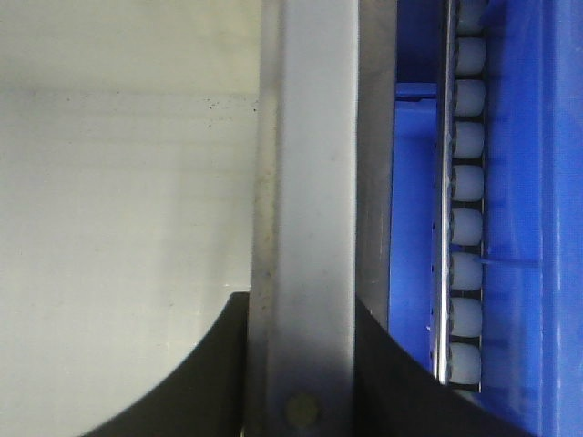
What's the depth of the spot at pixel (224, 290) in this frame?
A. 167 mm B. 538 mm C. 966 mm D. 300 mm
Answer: D.
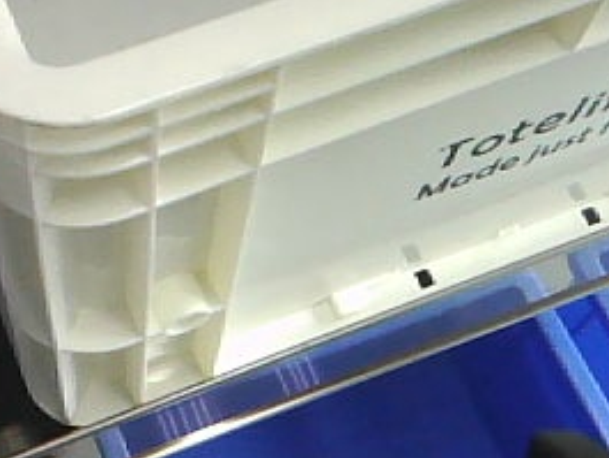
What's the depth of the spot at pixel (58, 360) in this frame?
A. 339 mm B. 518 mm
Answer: A.
